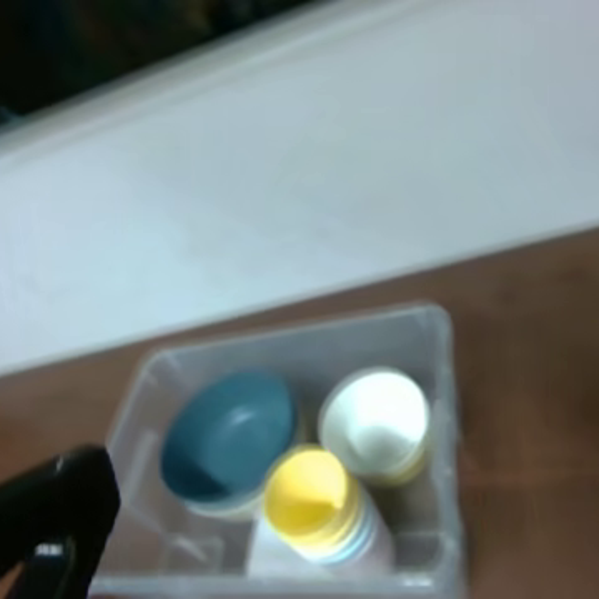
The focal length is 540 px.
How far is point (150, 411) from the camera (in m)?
0.642
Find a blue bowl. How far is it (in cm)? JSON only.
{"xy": [232, 431], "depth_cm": 65.4}
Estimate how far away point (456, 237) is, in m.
0.749
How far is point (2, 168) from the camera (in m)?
0.690
